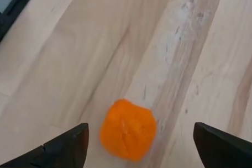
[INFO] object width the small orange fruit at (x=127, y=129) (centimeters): 3.5
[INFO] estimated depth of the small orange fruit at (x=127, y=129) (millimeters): 114
